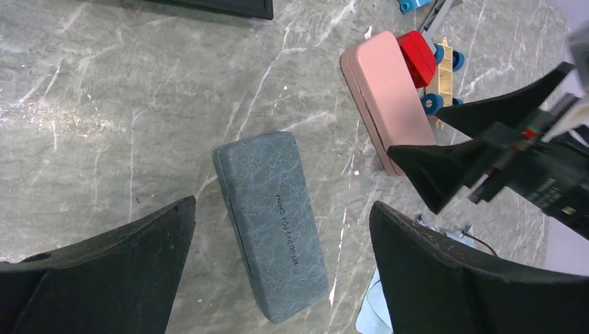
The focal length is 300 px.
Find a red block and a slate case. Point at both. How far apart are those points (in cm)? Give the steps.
Red block: pixel (418, 55), depth: about 35.2 cm
Slate case: pixel (258, 167), depth: about 24.4 cm
Difference in the image plane: about 22.0 cm
Depth difference = 35.2 - 24.4 = 10.8 cm
Distance = sqrt(difference in the image plane^2 + depth difference^2) = sqrt(22.0^2 + 10.8^2) = 24.5 cm
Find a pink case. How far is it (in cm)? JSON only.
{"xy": [375, 69], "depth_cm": 31.8}
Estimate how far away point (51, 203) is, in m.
0.202
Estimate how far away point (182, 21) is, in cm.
24.3
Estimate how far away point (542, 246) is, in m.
0.635
